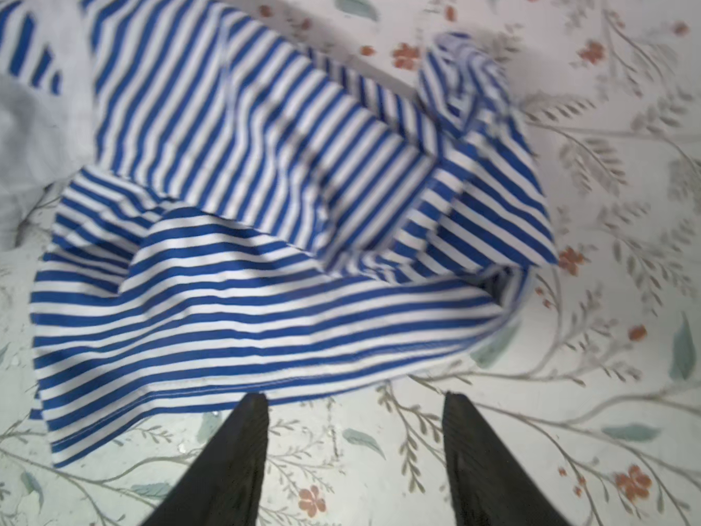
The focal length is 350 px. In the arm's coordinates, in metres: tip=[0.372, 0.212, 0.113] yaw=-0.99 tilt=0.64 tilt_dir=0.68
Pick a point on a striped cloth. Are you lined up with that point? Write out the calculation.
Striped cloth: at (302, 228)
Spot straight below the gripper: (368, 352)
Gap right in the picture: about -0.032 m
Gap up in the picture: about 0.058 m
Picture right, in the arm's axes = (cos(yaw), sin(yaw)) = (cos(-0.99), sin(-0.99)) = (0.549, -0.836)
Picture up, in the arm's axes = (-sin(yaw), cos(yaw)) = (0.836, 0.549)
Move = gap right * picture right + gap up * picture up = -0.032 * (0.549, -0.836) + 0.058 * (0.836, 0.549) = (0.031, 0.059) m
Goal = tip + move = (0.372, 0.212) + (0.031, 0.059) = (0.403, 0.271) m
Distance to move = sqrt(0.031^2 + 0.059^2) = 0.067 m
Lined up (within 0.02 m)? 0.067 >= 0.02, so no
